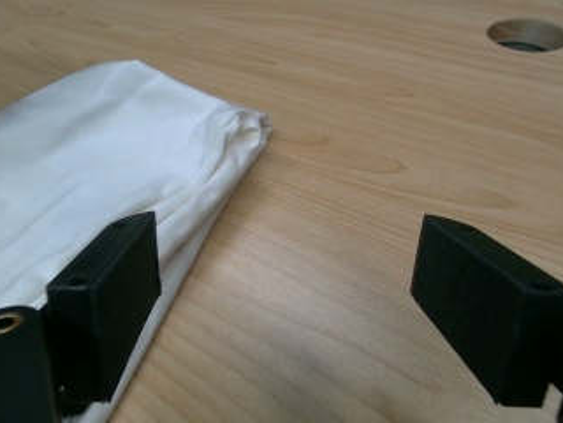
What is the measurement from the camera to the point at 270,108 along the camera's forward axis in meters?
0.237

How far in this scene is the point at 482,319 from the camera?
0.078 meters

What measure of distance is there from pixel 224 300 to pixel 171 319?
0.072ft

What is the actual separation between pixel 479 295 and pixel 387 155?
13.3cm

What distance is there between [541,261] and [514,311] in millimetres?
108

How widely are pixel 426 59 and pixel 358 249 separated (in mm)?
167

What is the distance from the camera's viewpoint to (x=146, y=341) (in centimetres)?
13.9

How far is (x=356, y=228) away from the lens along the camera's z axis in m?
0.173

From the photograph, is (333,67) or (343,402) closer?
(343,402)

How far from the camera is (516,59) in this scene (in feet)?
0.842

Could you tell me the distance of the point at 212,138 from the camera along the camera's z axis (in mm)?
175

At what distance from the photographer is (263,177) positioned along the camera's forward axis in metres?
0.197

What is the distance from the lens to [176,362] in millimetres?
135

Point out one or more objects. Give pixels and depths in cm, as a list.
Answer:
- cloth (37, 192): 17.0 cm

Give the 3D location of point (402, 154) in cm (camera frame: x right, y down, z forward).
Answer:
(6.2, -3.0, 20.3)

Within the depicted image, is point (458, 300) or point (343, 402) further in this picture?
point (343, 402)

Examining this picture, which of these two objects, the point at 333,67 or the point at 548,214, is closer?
the point at 548,214

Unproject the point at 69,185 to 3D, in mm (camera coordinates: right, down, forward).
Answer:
(-97, -12, 167)
